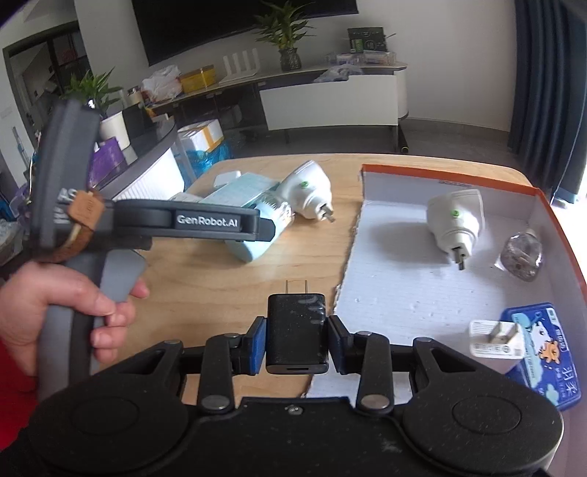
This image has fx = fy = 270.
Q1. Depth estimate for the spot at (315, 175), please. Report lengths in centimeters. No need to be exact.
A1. 30cm

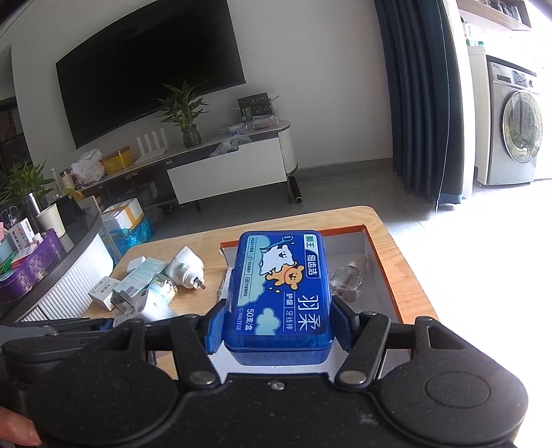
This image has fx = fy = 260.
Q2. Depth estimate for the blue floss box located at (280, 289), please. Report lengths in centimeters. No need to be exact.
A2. 13cm

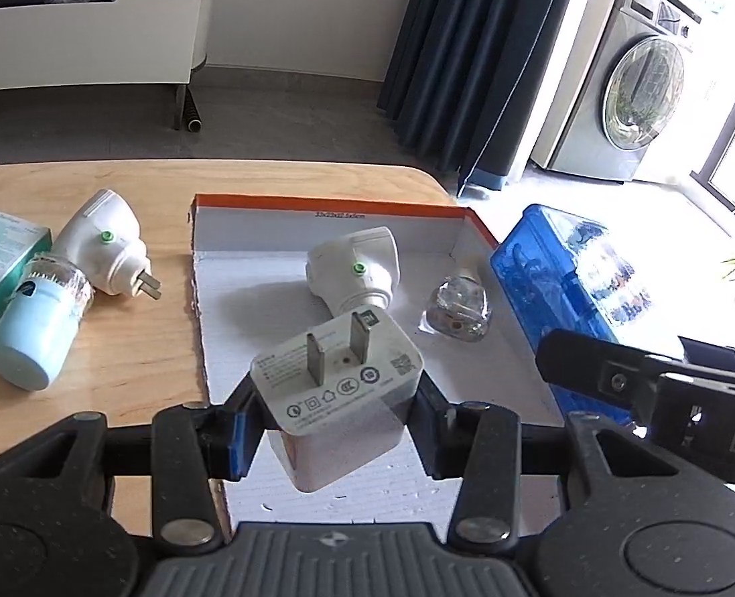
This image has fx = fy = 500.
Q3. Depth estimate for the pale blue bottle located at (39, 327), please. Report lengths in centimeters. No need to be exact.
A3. 22cm

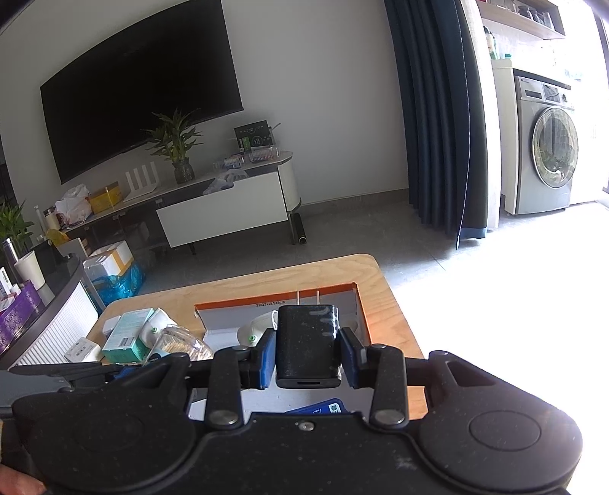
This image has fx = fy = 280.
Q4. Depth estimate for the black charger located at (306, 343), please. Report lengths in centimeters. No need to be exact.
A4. 12cm

